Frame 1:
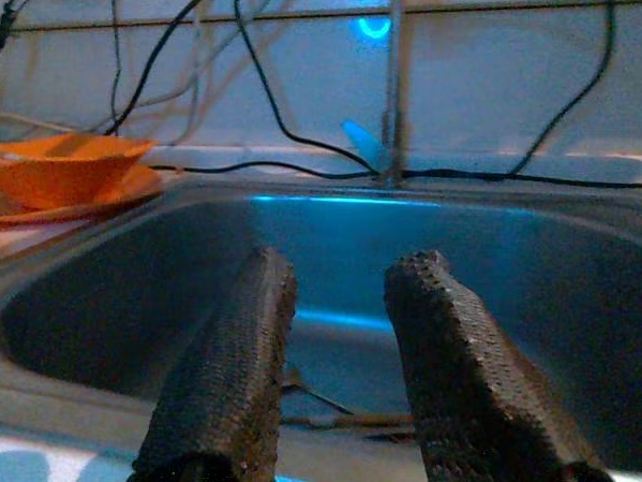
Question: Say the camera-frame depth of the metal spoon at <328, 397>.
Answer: Looks like 430 mm.

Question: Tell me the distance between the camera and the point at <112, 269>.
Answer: 377 mm or so.

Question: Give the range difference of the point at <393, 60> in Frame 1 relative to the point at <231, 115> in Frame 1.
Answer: About -107 mm.

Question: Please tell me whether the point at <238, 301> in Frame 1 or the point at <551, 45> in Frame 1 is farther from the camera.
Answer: The point at <551, 45> in Frame 1 is the farther one.

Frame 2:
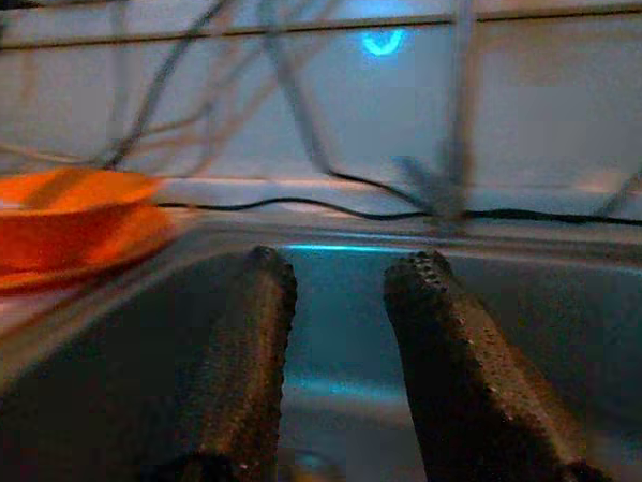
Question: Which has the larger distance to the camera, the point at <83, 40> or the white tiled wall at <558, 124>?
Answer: Looks like the point at <83, 40>.

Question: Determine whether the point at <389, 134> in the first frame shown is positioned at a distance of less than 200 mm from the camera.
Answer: No.

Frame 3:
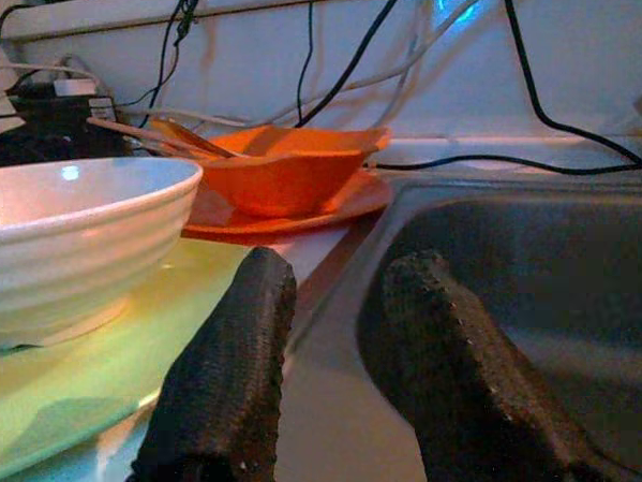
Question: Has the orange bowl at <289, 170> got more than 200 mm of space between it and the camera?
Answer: Yes.

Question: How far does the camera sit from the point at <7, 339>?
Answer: About 178 mm.

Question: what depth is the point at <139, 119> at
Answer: Around 640 mm.

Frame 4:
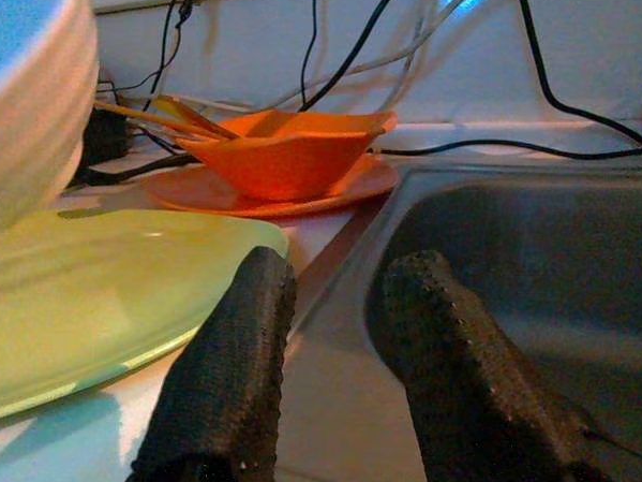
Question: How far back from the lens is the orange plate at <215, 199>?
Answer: Close to 366 mm.

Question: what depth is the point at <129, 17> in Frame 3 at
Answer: The point at <129, 17> in Frame 3 sits about 587 mm away.

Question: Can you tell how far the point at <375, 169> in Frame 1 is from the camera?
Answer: 497 mm, roughly.

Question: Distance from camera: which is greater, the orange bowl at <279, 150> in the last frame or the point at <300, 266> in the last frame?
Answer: The orange bowl at <279, 150> in the last frame, I'd say.

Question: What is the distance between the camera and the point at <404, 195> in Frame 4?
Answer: Its depth is about 372 mm.

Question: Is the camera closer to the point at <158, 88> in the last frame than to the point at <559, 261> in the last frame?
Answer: No.

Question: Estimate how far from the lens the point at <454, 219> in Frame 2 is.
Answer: Depth: 400 mm.

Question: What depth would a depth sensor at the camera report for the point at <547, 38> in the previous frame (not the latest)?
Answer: Somewhere near 432 mm.

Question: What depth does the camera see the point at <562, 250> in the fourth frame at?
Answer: The depth is 409 mm.

